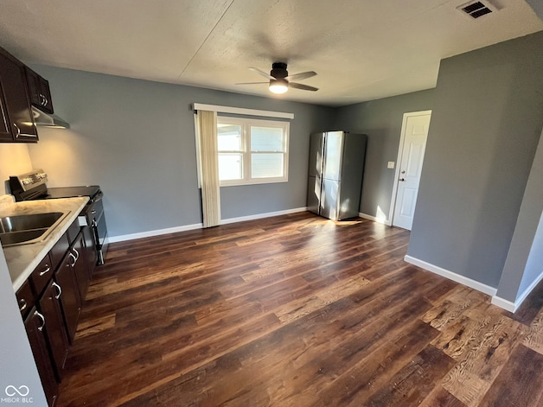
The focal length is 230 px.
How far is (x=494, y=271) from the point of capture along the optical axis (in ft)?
7.65

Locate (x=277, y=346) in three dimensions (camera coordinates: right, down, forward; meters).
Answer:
(0.04, 1.09, 1.73)

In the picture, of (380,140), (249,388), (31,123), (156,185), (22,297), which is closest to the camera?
(22,297)

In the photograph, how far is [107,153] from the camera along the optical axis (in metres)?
3.23

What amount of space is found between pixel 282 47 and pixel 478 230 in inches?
108

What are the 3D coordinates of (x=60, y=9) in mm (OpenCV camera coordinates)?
(-1532, -1418, 1629)

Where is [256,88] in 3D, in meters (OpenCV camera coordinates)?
(-0.25, -1.90, 3.72)

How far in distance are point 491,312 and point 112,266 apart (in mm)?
4077

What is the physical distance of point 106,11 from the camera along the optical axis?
1.68 m

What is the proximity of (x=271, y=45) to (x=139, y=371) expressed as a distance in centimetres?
290

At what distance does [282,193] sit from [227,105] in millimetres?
2104

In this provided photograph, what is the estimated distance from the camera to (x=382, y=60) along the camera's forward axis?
2.56 meters

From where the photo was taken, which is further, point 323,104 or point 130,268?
point 323,104

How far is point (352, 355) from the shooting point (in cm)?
166

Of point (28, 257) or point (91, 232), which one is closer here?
point (28, 257)

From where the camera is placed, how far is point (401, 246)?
350 centimetres

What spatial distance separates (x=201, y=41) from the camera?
2.12 metres

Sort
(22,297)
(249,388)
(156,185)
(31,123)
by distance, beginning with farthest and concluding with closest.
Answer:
(156,185)
(31,123)
(249,388)
(22,297)

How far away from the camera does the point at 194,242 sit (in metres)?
3.58

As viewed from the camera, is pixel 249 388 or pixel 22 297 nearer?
pixel 22 297

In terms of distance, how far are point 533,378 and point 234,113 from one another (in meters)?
4.45

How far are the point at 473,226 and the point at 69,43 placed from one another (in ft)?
14.6

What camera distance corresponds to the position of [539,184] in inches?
73.8
